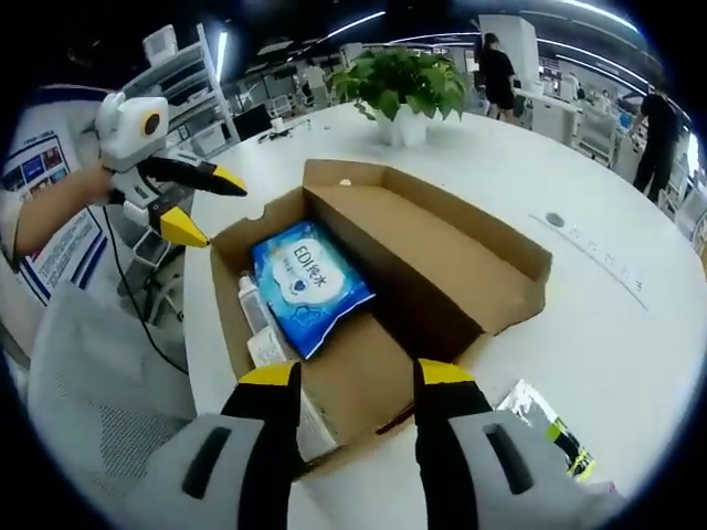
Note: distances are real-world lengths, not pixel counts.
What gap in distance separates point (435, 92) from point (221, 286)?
568 mm

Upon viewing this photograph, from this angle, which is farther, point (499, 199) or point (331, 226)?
point (499, 199)

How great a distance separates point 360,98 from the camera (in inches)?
19.49

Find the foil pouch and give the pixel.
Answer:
[547,433]

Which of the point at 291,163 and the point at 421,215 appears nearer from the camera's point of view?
the point at 421,215

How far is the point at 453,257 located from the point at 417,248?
0.039m

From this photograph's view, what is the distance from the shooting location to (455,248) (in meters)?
0.231

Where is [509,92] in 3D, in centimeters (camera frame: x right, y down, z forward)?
(168.3, -183.3, 157.9)

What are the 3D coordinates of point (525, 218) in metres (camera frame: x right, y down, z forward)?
(0.282, -0.071, 0.304)

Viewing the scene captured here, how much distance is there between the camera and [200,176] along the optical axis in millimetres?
200

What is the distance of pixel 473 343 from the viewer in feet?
0.396

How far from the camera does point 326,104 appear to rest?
5131 mm

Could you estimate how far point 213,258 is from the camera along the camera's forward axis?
25.4 centimetres

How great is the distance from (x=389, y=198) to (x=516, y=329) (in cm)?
24.9

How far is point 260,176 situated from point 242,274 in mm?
487

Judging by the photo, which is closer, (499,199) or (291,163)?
(499,199)

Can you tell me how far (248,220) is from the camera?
0.944 feet

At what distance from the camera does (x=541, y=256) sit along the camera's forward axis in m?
0.195
